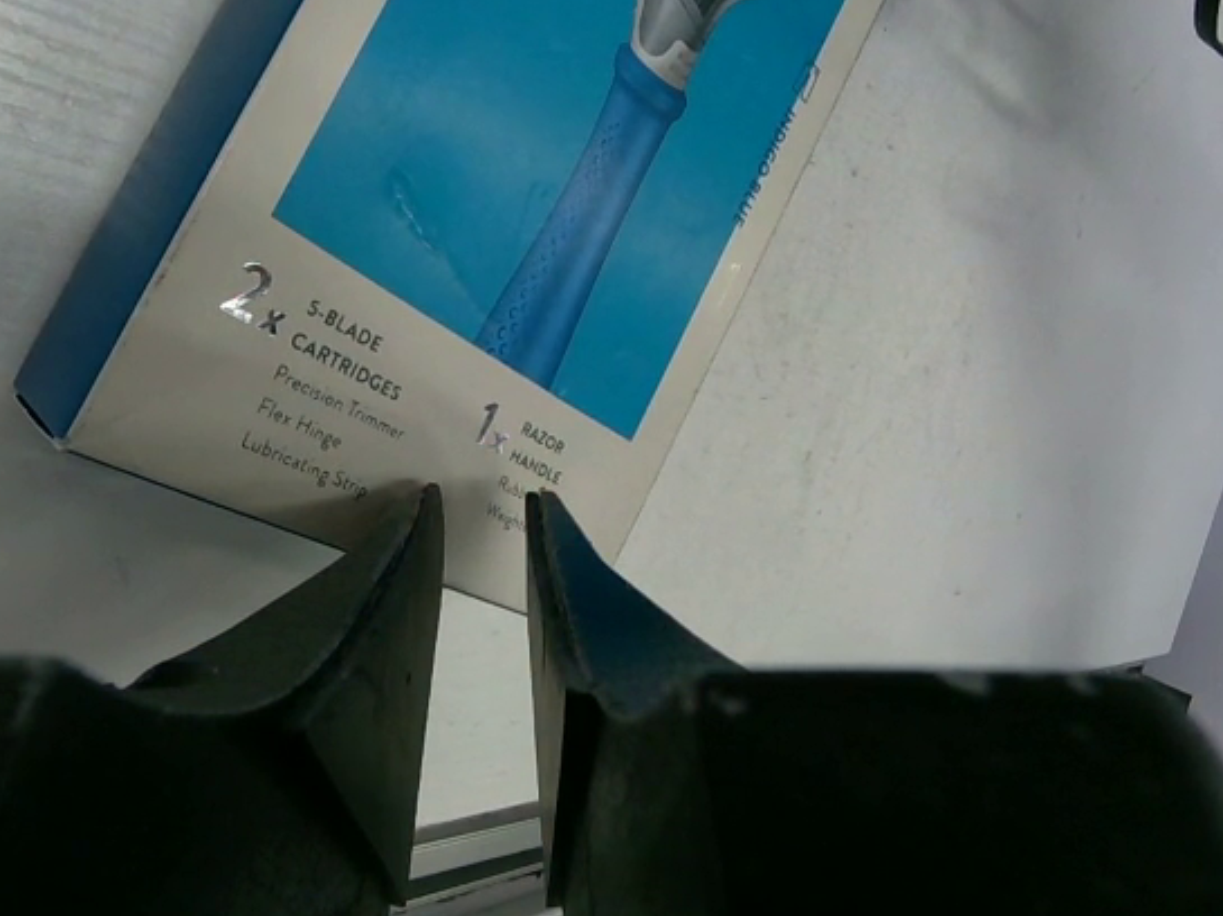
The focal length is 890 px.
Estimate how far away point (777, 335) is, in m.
0.259
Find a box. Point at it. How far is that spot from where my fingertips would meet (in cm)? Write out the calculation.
Where the fingertips would meet: pixel (486, 502), depth ≈ 14.9 cm
Box: pixel (438, 227), depth ≈ 13.9 cm
Forward = object depth − fingertip depth = 13.9 − 14.9 = -1.0 cm
Right of the fingertips ≈ -0.7 cm
Down from the fingertips ≈ -4.4 cm
Straight-line distance = √(forward² + right² + down²) = √((-1.0)² + (-0.7)² + (-4.4)²) = 4.6 cm
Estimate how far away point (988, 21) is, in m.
0.292
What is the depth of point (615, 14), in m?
0.150
